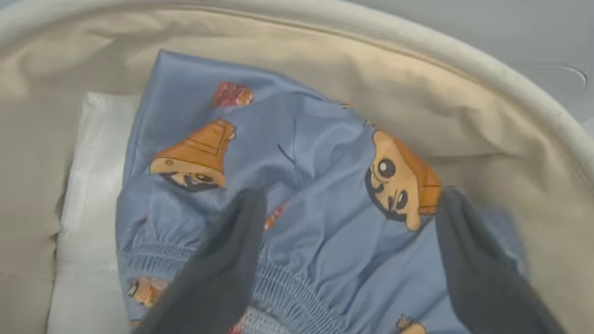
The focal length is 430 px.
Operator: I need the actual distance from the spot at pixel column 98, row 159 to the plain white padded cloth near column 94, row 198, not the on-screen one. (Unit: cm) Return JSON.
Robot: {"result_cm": 2.3}
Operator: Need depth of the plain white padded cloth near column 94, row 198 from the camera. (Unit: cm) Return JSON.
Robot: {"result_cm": 26.2}
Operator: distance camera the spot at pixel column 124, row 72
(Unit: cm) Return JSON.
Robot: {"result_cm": 21.6}
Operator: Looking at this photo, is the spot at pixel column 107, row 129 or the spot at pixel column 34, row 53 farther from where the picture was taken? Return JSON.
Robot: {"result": "spot at pixel column 107, row 129"}
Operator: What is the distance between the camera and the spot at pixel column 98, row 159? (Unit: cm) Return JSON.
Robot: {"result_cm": 25.8}
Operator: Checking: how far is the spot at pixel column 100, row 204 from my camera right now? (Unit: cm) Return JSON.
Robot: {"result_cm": 26.1}
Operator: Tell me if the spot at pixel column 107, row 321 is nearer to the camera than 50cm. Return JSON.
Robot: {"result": true}
